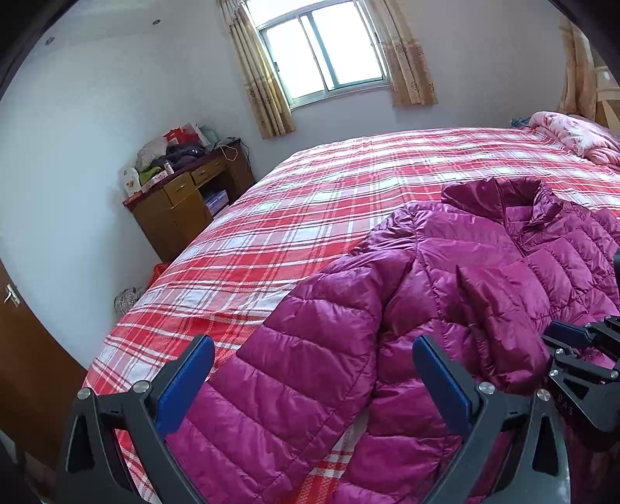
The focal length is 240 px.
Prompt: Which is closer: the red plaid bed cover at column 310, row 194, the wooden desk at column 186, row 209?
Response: red plaid bed cover

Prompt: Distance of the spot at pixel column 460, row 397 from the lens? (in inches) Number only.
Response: 2.5

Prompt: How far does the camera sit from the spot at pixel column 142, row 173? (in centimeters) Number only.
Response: 147.1

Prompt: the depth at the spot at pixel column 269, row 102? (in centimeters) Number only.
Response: 174.7

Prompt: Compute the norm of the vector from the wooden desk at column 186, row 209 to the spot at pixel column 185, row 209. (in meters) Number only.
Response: 0.007

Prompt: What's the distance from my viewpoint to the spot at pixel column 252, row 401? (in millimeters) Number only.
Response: 192

